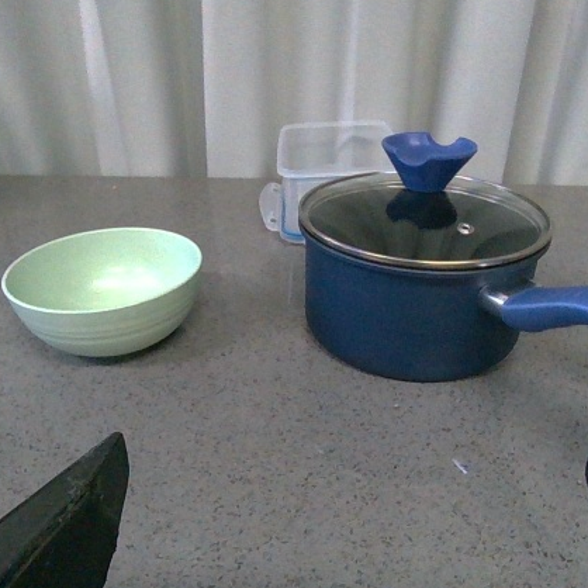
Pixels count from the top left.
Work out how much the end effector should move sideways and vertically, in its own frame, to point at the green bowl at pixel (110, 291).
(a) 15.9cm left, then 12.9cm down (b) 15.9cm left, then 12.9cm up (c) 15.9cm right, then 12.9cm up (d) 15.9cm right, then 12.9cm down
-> (a) 15.9cm left, then 12.9cm down
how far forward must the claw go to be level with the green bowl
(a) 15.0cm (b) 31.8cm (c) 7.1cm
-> (b) 31.8cm
